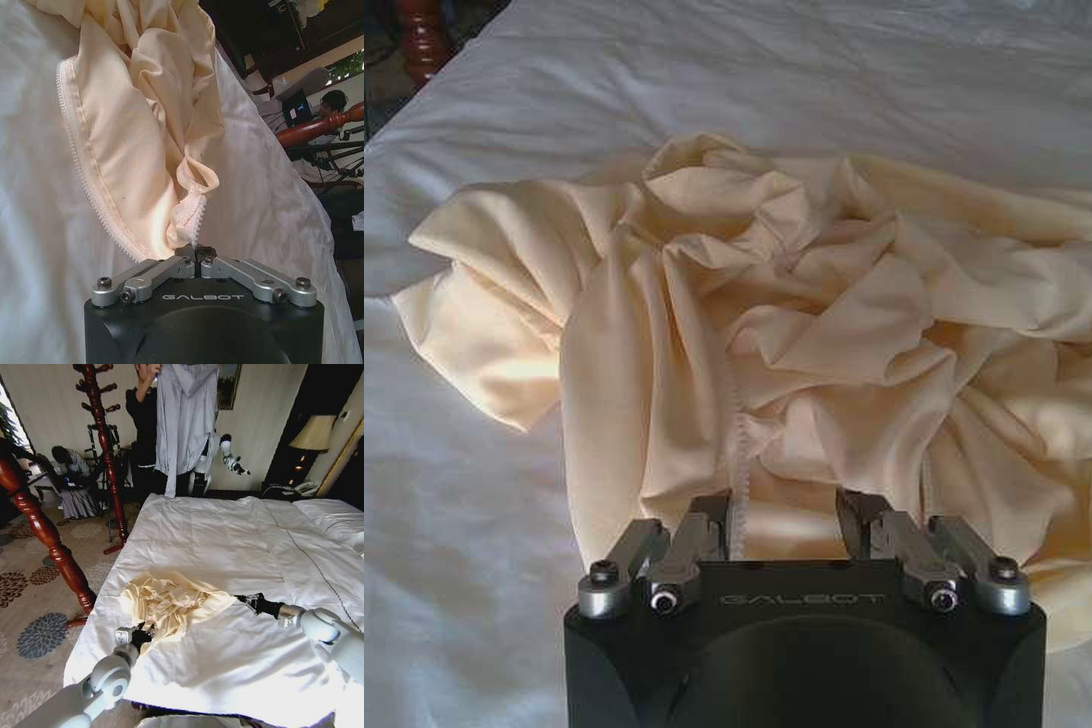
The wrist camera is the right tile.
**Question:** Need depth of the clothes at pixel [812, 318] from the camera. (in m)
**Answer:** 0.277 meters

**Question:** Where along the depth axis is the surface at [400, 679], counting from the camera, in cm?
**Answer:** 19.7 centimeters

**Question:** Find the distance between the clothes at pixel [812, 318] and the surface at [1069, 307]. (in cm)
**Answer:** 15.3 centimeters

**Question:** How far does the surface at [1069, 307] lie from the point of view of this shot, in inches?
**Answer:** 12.5 inches

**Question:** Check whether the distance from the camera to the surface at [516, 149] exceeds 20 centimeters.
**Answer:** yes

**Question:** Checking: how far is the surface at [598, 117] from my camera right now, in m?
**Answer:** 0.561 meters

